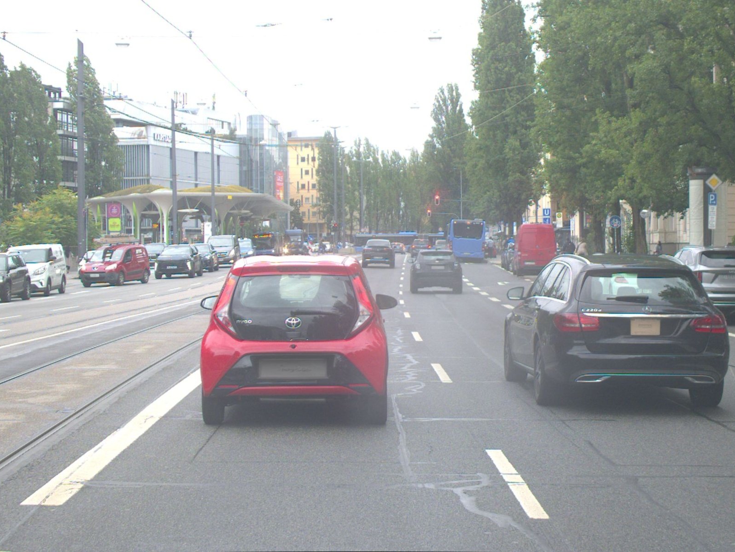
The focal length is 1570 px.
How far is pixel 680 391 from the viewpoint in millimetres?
14099

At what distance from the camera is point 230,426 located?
13.1 m

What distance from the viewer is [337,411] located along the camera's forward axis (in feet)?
43.3

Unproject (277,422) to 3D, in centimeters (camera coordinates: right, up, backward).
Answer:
(-79, -127, -1384)

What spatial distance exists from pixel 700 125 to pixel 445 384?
37758mm

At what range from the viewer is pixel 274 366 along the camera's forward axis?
12.7 m

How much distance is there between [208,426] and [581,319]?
350 centimetres

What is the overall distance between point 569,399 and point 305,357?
291 cm

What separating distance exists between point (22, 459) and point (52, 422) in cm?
248

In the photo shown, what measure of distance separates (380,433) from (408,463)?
5.75ft

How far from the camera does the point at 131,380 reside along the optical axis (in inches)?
713

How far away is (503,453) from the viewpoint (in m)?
11.9

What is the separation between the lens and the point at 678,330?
14.0 m

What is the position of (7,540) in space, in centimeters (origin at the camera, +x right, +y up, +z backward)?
(-189, -138, -824)

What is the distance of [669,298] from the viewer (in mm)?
13843

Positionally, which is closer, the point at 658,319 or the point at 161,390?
the point at 658,319

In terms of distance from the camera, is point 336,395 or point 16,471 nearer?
point 16,471

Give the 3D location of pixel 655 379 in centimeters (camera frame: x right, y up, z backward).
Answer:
(252, -90, -1376)

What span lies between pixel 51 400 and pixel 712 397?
6.43 m

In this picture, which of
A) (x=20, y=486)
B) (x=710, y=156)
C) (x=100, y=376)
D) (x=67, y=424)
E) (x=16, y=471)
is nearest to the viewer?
(x=20, y=486)

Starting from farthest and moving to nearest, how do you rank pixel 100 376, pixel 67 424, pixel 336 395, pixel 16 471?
1. pixel 100 376
2. pixel 67 424
3. pixel 336 395
4. pixel 16 471

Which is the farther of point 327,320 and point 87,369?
point 87,369

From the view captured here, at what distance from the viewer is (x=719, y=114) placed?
52.9 metres
